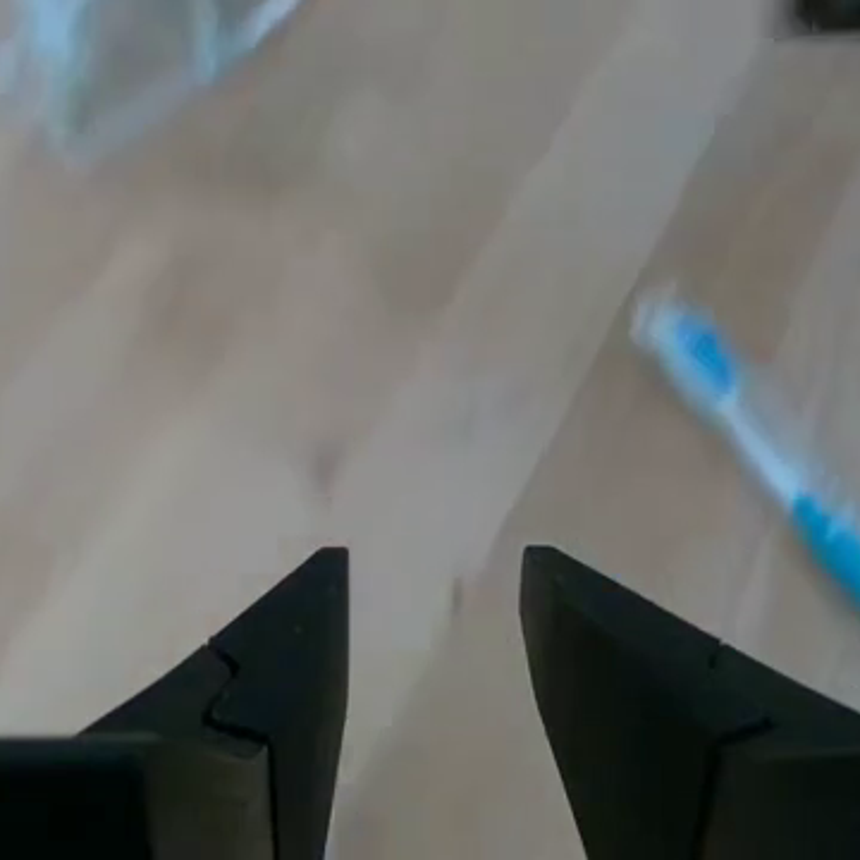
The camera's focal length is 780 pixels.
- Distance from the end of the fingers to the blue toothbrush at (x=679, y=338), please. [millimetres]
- 145 millimeters
